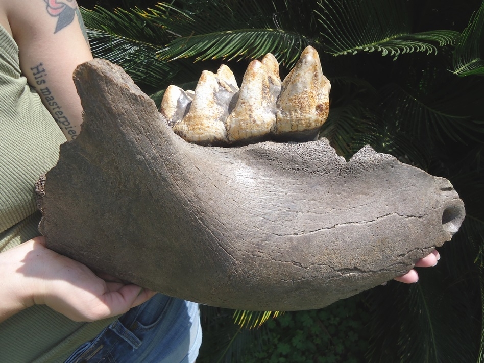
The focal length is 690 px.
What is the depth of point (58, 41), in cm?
75.8
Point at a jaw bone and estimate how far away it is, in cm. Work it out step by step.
Location: (232, 209)
Edge pixels: (48, 178), (446, 240)
Apparent size = √((446 − 48)² + (240 − 178)²) = 403 px
True size ≈ 43.0 cm
Distance from the camera = focal length × true size / apparent size = 690 × 43.0 / 403 = 73.6 cm
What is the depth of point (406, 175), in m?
0.78
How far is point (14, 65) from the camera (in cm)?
72.7
